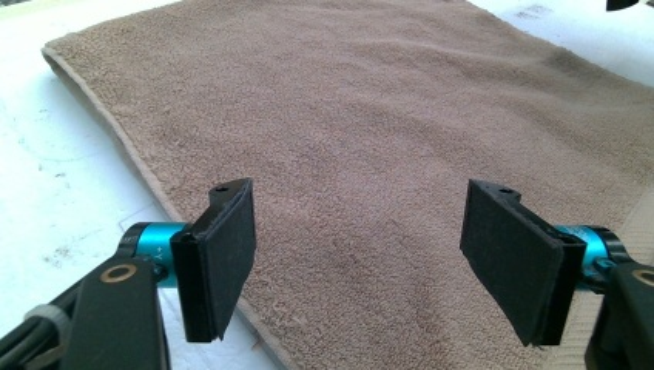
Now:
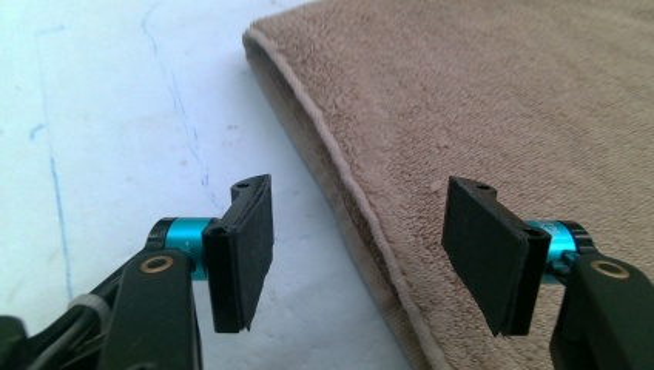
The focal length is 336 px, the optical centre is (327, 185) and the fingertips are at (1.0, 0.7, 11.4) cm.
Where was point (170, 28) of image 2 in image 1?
out of view
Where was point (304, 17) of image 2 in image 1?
[77, 34]
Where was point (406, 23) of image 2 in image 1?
[160, 31]
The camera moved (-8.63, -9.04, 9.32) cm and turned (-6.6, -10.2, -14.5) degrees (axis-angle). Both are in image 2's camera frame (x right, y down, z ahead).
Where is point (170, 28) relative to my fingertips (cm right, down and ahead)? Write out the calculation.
In image 1: out of view, so can't triangulate
Depth by eye ≈ 18.3 cm
Right of the camera = (x - centre x) * depth / focal length = (170 - 327) * 18.3 / 336 = -8.6 cm
Down from the camera = (y - centre y) * depth / focal length = (28 - 185) * 18.3 / 336 = -8.6 cm
Offset = (right, down, depth) - fingertips = (-8.6, -8.6, 18.3) - (1.0, 0.7, 11.4) = (-9.6, -9.3, 6.9) cm
Would the fingertips close on that exact spot? no
